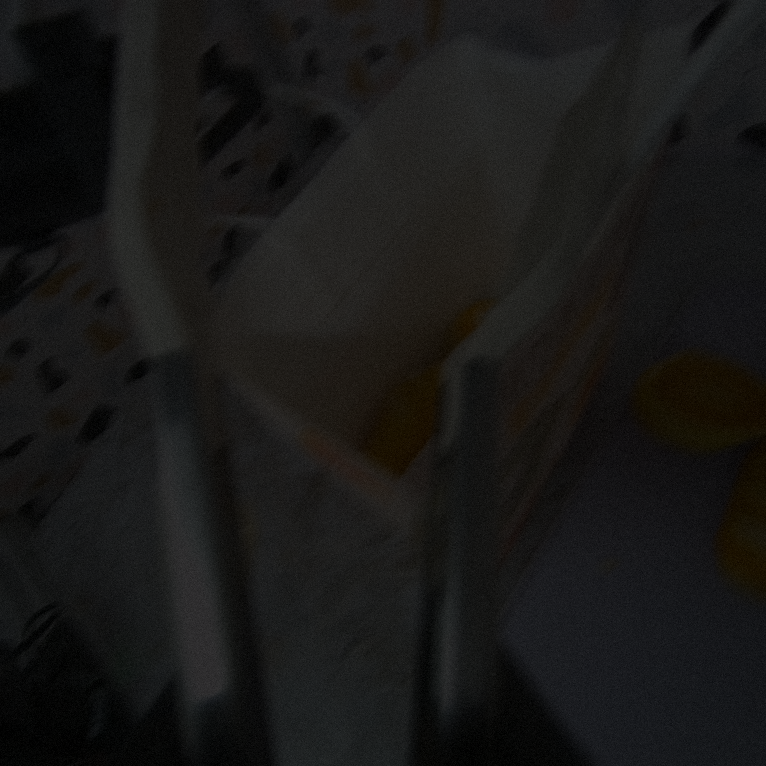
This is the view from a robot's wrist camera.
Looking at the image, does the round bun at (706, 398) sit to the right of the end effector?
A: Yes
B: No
A
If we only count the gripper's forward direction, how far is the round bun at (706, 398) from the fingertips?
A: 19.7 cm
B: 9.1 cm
A
